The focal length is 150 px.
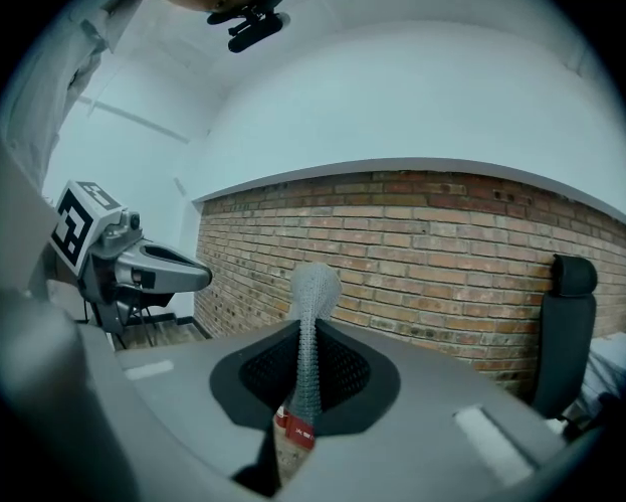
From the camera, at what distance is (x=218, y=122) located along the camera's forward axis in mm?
1335

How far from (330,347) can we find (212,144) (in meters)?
2.047

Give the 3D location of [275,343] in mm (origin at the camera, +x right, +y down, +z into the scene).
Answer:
(-19, 47, 68)

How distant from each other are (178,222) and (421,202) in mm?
2072

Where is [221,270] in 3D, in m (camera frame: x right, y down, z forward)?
(-0.776, 0.165, 1.165)

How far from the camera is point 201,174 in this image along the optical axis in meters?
1.291

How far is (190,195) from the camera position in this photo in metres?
1.371

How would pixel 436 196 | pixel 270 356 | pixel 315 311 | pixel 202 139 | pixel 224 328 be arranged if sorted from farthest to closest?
pixel 202 139, pixel 224 328, pixel 436 196, pixel 315 311, pixel 270 356

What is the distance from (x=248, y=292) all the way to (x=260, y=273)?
184mm

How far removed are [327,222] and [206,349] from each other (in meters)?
0.712

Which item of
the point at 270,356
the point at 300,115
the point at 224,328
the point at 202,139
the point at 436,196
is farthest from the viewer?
the point at 202,139

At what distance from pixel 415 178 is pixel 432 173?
0.264 feet

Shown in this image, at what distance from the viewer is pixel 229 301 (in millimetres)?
1083

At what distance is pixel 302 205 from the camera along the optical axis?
804mm

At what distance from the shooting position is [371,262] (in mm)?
616

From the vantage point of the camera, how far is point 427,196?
1.692 ft

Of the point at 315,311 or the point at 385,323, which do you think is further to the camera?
the point at 385,323

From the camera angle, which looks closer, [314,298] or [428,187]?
[314,298]

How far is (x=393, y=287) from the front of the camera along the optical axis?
0.565 metres

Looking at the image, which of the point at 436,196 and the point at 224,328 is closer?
the point at 436,196

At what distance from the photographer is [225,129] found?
1.157m

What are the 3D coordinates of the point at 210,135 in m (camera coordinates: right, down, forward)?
(-1.277, -1.439, 1.380)

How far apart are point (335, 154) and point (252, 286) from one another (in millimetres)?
897
